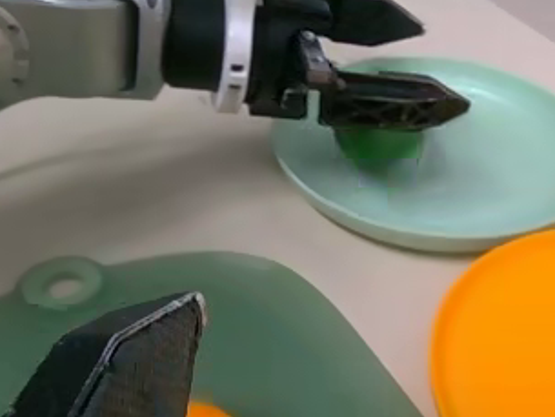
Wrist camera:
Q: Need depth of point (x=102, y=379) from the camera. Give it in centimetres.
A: approx. 7.1 centimeters
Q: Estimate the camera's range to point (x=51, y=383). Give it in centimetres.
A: approx. 7.2 centimeters
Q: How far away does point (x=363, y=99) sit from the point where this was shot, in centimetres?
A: approx. 36.0 centimeters
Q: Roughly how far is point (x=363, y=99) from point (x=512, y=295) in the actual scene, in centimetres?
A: approx. 12.2 centimeters
